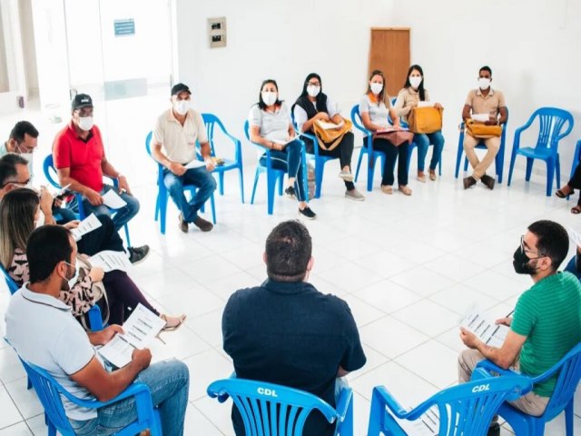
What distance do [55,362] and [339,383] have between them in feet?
3.57

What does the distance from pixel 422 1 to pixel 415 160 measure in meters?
1.99

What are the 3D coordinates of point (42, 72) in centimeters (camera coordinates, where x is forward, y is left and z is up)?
(683, 254, 149)

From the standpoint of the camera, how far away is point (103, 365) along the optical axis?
268 centimetres

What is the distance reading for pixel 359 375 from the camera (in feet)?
12.2

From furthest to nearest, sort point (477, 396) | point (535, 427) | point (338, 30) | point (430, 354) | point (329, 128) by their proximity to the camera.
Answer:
point (338, 30) > point (329, 128) > point (430, 354) > point (535, 427) > point (477, 396)

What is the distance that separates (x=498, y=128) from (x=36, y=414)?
17.5 feet

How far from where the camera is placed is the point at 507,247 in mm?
5527

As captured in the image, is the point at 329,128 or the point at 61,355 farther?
the point at 329,128

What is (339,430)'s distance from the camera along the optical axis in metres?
2.64

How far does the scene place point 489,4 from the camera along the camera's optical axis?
7547 millimetres

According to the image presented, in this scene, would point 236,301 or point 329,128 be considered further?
point 329,128

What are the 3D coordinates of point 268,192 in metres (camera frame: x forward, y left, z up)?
(6.06, 0.20, 0.23)

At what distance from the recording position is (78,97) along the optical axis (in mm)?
4828

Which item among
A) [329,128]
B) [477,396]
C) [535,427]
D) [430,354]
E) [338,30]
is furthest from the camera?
[338,30]

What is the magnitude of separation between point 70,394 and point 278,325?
0.83 m

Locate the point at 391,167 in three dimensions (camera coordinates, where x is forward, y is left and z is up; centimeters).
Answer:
(680, -103, 51)

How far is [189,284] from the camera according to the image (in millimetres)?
4781

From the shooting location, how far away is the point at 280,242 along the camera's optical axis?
2498 millimetres

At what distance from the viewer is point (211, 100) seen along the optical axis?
7.07m

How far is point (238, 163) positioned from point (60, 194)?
6.01 feet

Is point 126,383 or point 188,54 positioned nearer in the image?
point 126,383

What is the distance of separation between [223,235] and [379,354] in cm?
215
